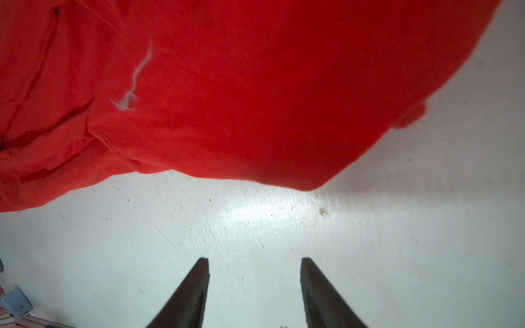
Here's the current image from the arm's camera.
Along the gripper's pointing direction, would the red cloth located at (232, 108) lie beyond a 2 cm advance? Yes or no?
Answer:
yes
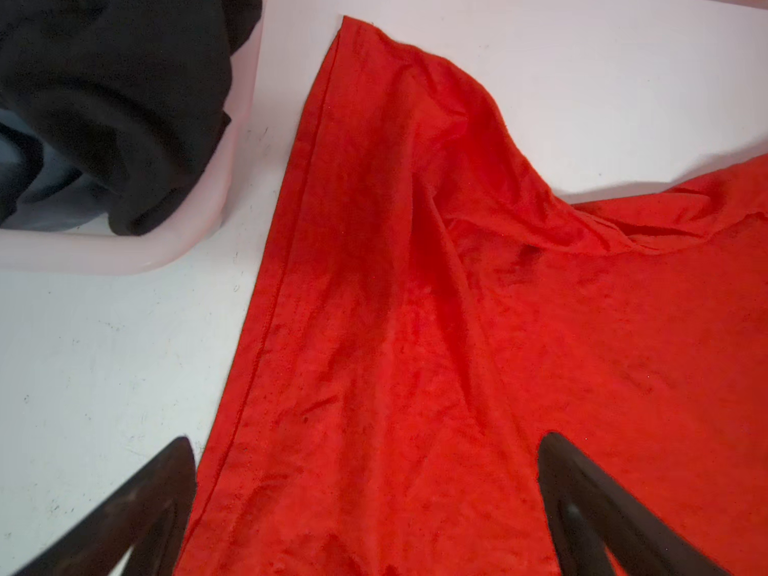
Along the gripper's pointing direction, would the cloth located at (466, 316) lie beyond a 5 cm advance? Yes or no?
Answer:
yes
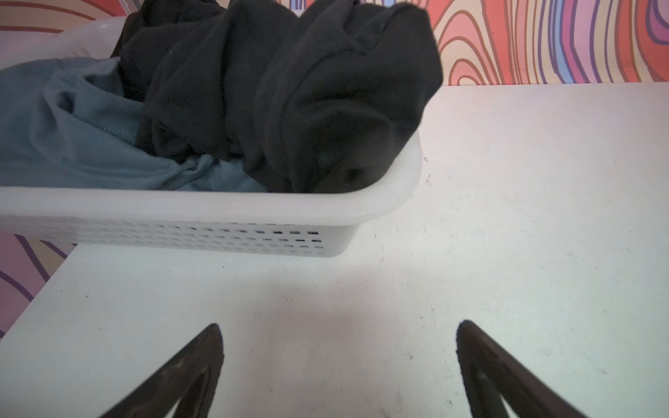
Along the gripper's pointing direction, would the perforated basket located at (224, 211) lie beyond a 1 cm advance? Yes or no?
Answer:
yes
